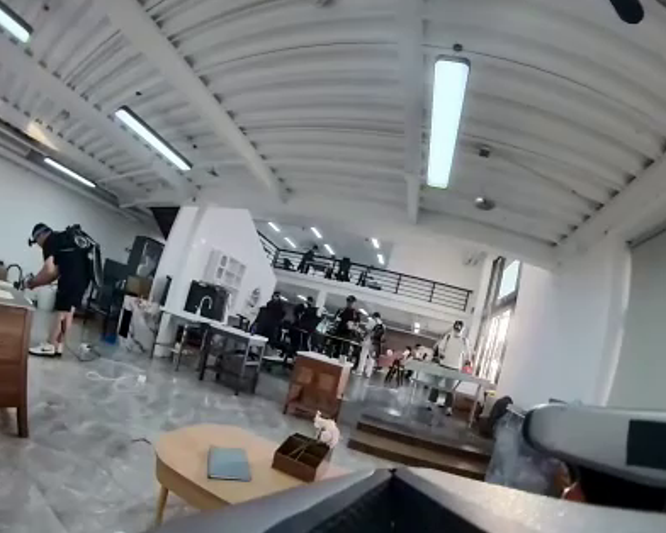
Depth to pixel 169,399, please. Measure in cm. 217.2 cm
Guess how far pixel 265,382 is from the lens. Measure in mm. 3284 mm
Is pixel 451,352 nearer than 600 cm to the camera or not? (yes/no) yes
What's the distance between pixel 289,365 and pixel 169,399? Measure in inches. 78.8 in
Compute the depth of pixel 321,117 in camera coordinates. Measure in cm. 235.7 cm
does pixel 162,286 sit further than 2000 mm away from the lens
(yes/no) yes
